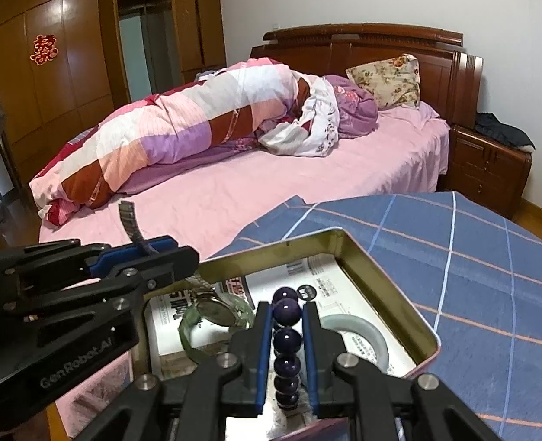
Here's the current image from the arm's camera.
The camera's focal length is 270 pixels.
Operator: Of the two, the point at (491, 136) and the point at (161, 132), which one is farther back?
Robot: The point at (491, 136)
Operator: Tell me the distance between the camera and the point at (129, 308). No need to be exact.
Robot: ~85 mm
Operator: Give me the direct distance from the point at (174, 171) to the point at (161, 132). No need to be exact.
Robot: ~139 mm
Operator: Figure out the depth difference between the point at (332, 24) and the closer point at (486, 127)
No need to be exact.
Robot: ~530 mm
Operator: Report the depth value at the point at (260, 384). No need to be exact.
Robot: ~69 mm
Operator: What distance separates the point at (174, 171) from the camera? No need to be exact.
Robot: ~837 mm
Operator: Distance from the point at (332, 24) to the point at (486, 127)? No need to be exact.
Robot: ~1378 mm
